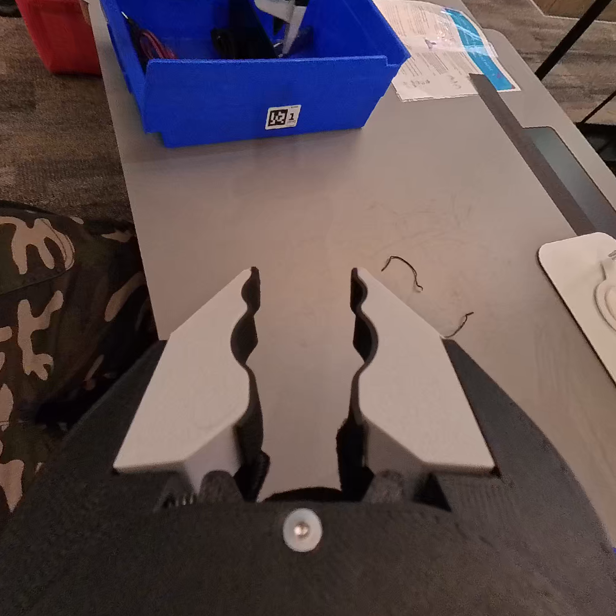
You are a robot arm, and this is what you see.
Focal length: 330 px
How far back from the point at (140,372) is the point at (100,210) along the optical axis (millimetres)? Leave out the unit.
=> 987
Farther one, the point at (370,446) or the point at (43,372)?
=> point at (43,372)
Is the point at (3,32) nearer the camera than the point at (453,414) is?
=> No
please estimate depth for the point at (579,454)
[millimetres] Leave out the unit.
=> 344
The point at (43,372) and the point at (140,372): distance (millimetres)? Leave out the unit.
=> 304
